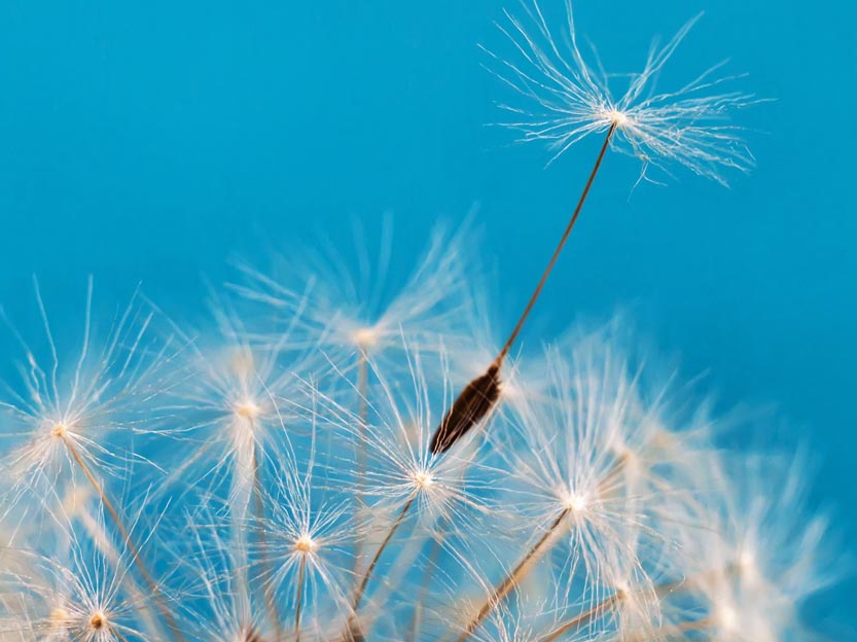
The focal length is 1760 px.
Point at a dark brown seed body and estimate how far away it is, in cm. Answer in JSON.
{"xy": [468, 409], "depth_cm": 5.4}
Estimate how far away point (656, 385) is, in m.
0.066
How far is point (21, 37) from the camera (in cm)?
7.8
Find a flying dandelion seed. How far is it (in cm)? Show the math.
Pixel: (621, 130)
Edges: (436, 451), (695, 19)
Size in pixels = √((695 − 436)² + (451 − 19)²) = 504 px
Real size ≈ 1.7 cm
Distance = focal length × real size / size in pixels = 1760 × 1.7 / 504 = 5.9 cm
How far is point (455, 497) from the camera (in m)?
0.054
